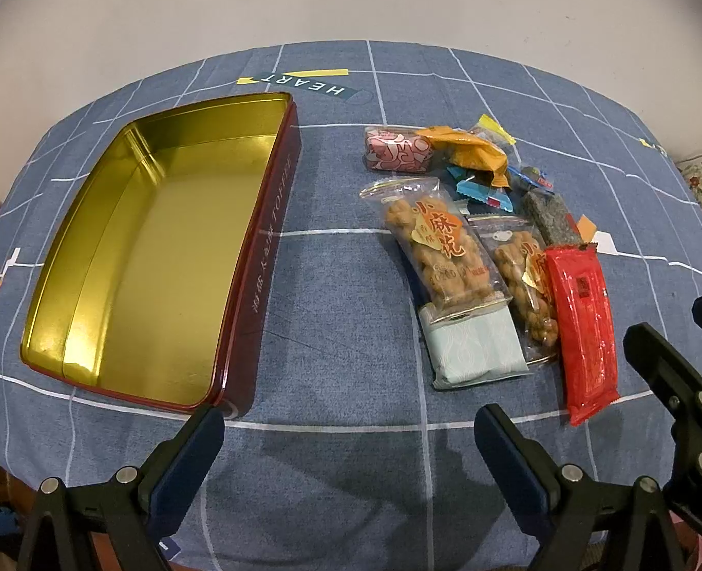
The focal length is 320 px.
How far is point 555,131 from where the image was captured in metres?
0.284

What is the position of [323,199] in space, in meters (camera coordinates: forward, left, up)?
(0.225, 0.020, 0.063)

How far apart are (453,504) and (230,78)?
483 millimetres

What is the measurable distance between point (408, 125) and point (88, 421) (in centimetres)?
35.9

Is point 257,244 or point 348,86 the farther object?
point 348,86

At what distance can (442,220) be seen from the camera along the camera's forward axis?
0.174 metres

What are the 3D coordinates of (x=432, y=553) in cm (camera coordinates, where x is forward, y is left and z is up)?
(12.2, -4.5, -14.3)

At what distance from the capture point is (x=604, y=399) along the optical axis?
0.484ft

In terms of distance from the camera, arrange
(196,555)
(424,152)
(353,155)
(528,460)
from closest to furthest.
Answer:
(528,460) < (196,555) < (424,152) < (353,155)

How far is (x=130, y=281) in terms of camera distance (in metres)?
0.197

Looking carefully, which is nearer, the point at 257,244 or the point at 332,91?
the point at 257,244

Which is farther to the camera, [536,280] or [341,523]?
[536,280]

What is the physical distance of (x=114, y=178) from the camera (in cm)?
21.5

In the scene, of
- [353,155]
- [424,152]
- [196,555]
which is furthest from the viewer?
[353,155]

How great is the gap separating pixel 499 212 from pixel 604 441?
18.5 centimetres

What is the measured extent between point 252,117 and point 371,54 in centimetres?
22.8

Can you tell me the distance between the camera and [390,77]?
0.313m

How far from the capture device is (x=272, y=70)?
33.0 centimetres

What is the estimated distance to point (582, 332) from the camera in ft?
0.496

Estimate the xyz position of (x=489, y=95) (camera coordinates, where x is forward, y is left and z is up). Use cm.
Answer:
(30.7, -16.4, 23.4)

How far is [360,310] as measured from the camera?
0.186m

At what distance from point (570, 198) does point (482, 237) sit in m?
0.141

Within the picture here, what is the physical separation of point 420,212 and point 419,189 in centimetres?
2.4
